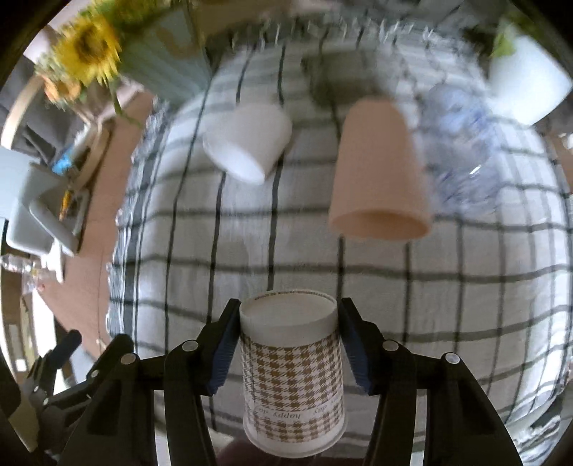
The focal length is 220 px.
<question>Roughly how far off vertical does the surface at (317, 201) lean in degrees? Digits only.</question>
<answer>90</answer>
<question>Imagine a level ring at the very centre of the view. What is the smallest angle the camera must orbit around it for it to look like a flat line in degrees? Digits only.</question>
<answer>70</answer>
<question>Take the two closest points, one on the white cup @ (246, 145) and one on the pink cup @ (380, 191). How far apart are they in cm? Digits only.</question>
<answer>5.0</answer>
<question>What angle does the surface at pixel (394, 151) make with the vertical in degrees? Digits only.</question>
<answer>81</answer>
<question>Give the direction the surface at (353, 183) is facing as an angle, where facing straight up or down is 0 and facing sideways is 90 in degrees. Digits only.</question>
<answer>35</answer>
